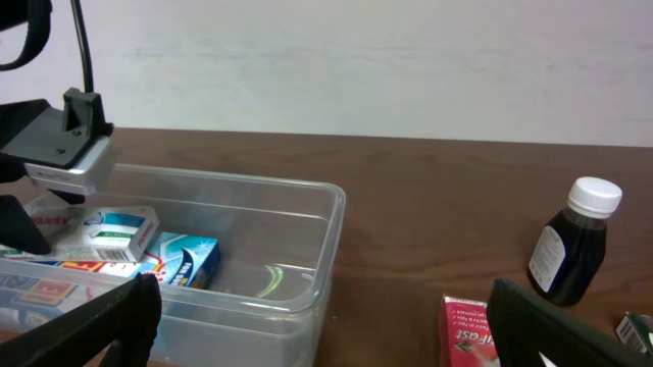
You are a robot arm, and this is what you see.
With respect to the white cap at 595,194, does a rightward slide of the gripper in the camera image move it toward it or away from it? Toward it.
If this photo were rotated 180 degrees, which side would the white cap at 595,194 be on, right or left? Left.
Measuring sideways from the red box at 467,351, which edge of the frame, left or right, could a ruler reach in the shortest distance? Right.
